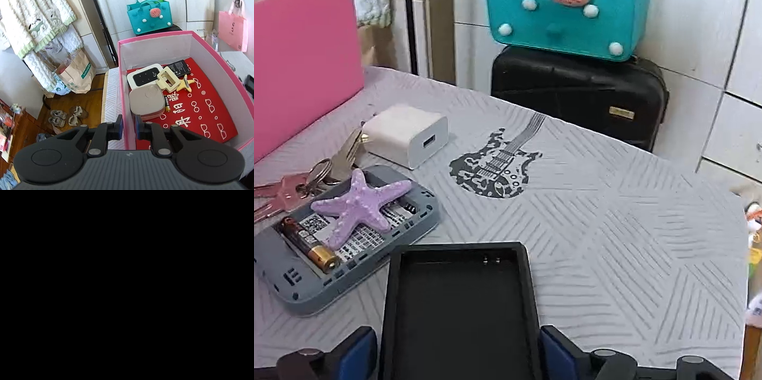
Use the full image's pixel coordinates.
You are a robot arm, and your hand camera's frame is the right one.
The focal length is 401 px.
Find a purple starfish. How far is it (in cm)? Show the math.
Location: (358, 209)
Endpoints: (331, 216), (414, 183)
Span in the image = √((414 − 331)² + (216 − 183)²) = 89 px
Actual span ≈ 4.8 cm
Distance from the camera = focal length × actual span ÷ span in the image = 401 × 4.8 ÷ 89 = 21.6 cm
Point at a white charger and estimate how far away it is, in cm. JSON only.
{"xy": [407, 134], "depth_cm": 24.1}
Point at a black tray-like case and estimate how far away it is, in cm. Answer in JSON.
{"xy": [461, 336], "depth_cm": 14.1}
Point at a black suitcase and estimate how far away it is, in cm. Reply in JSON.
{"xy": [579, 98], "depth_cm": 72.3}
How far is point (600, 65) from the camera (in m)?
0.706
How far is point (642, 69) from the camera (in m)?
0.697
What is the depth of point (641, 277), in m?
0.190
